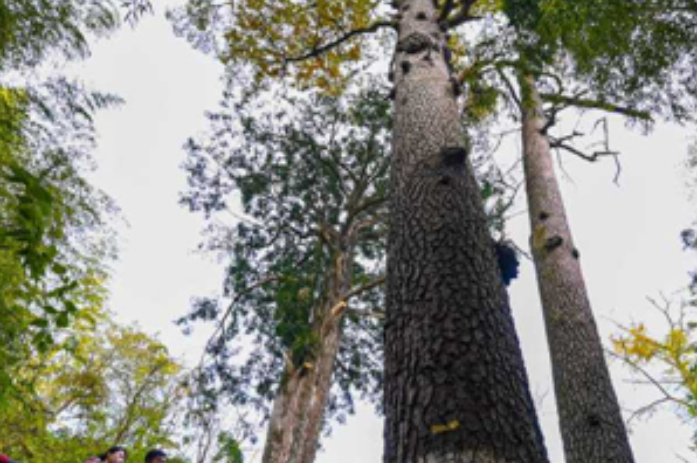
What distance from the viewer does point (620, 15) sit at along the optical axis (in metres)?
4.01

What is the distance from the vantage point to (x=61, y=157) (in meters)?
5.94

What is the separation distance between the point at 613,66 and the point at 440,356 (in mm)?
4789

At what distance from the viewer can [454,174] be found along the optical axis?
2646 mm

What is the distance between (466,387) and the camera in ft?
5.31

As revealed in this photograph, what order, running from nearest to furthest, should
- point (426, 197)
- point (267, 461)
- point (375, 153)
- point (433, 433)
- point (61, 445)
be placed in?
point (433, 433)
point (426, 197)
point (61, 445)
point (267, 461)
point (375, 153)

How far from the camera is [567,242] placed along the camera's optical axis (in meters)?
4.78

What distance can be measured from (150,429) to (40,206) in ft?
21.7

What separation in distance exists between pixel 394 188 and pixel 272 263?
795 centimetres

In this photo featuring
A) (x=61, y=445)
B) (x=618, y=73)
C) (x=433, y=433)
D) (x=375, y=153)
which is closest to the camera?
(x=433, y=433)

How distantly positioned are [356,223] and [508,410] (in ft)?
31.5

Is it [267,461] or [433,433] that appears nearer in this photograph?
[433,433]

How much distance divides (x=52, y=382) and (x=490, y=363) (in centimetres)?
1394

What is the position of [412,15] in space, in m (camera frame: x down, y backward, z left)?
(-1.92, -4.58, -0.64)

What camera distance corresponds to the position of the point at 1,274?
139 inches

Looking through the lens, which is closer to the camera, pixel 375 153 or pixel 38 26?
pixel 38 26

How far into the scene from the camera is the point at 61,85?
6.97 m

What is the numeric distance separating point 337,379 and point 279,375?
1688mm

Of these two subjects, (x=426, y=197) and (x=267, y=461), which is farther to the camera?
(x=267, y=461)

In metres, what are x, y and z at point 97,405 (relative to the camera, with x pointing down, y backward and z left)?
(3.87, -11.90, 5.31)

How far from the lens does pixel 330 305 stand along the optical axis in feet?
30.8

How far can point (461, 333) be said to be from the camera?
5.95 feet

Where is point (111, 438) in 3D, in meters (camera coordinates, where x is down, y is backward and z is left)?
(3.07, -7.92, 3.35)
